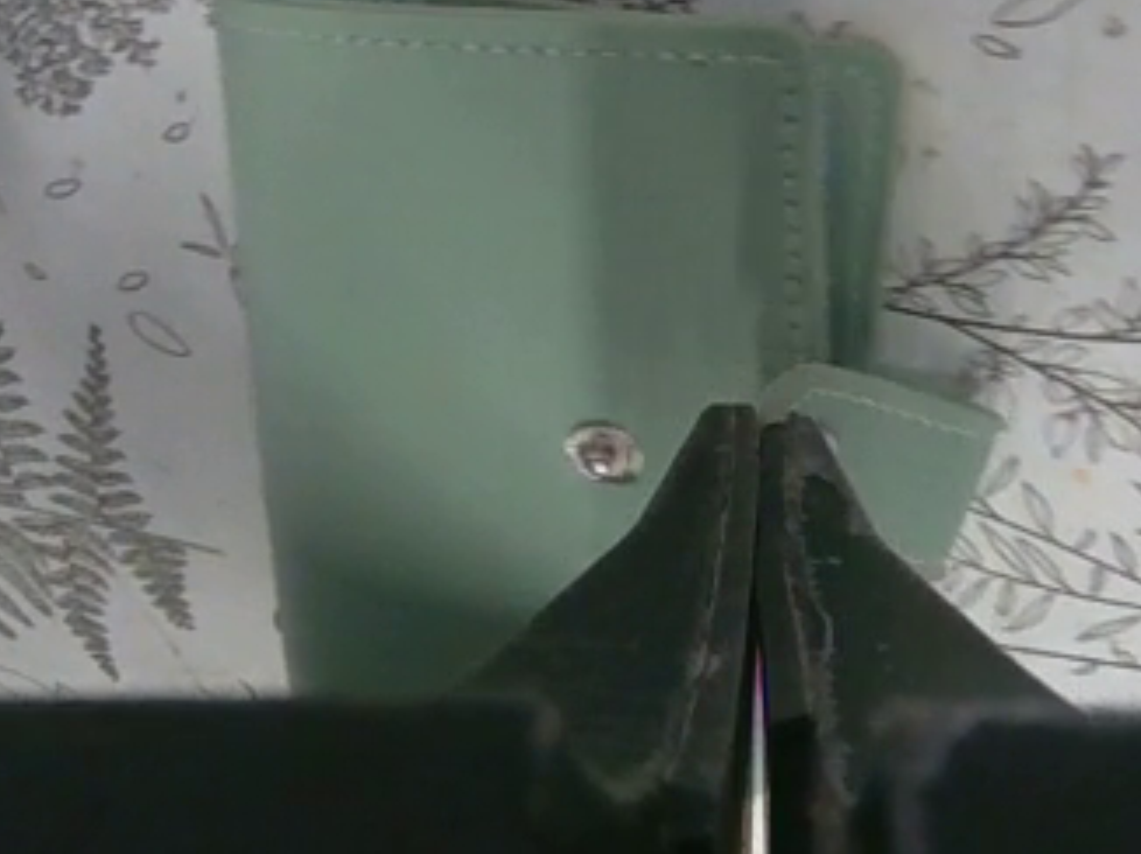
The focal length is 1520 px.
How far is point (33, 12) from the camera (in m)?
0.196
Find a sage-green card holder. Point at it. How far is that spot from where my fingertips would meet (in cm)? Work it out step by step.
Where the fingertips would meet: pixel (762, 449), depth ~ 14.9 cm
Sage-green card holder: pixel (554, 190), depth ~ 15.9 cm
Forward = object depth - fingertip depth = 15.9 - 14.9 = 1.0 cm
Right of the fingertips ~ -2.2 cm
Down from the fingertips ~ -2.6 cm
Distance = sqrt(forward**2 + right**2 + down**2) = sqrt(1.0**2 + (-2.2)**2 + (-2.6)**2) = 3.5 cm
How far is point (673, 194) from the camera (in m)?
0.156
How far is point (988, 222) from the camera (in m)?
0.174
